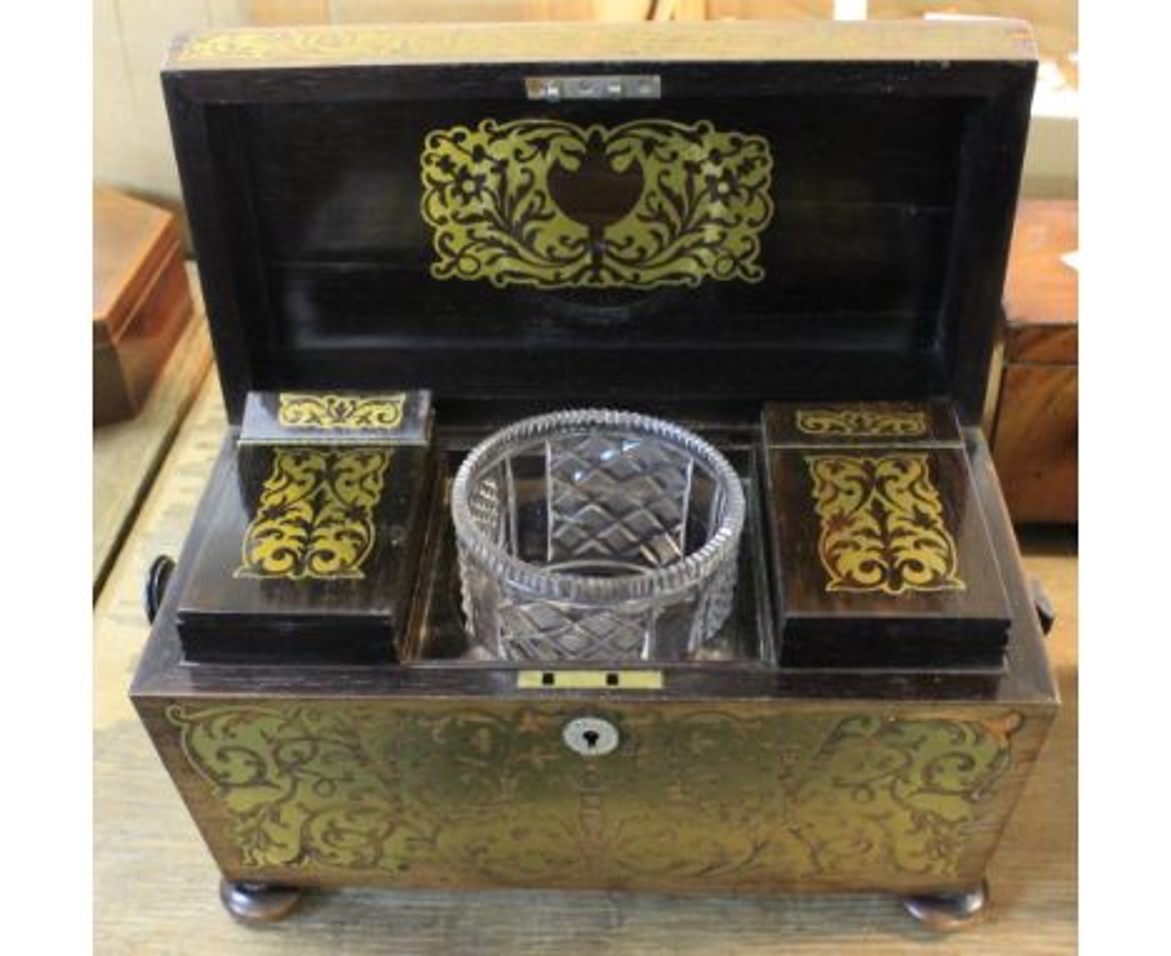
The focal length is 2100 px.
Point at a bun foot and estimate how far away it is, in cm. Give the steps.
Location: (949, 907)
Edge pixels: (909, 912), (987, 904)
Span in the image = √((987 - 909)² + (912 - 904)²) = 78 px
Real span ≈ 2.9 cm
Depth = focal length · real span / span in the image = 2100 · 2.9 / 78 = 78.1 cm
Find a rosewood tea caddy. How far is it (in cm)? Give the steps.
Location: (634, 301)
Edge pixels: (566, 887), (634, 31)
Span in the image = √((634 - 566)² + (887 - 31)²) = 859 px
Real span ≈ 30.7 cm
Depth = focal length · real span / span in the image = 2100 · 30.7 / 859 = 75.1 cm
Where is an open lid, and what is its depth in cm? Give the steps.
Location: (606, 208)
Edge pixels: (193, 208), (1012, 208)
Span in the image = 1012 - 193 = 819 px
Real span ≈ 30.0 cm
Depth = focal length · real span / span in the image = 2100 · 30.0 / 819 = 76.9 cm
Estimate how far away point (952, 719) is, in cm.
70.4
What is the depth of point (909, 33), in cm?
72.7
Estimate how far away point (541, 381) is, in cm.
80.9
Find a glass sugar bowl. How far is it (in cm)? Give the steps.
Location: (596, 539)
Edge pixels: (459, 541), (739, 536)
Span in the image = √((739 - 459)² + (541 - 536)²) = 280 px
Real span ≈ 10.5 cm
Depth = focal length · real span / span in the image = 2100 · 10.5 / 280 = 78.8 cm
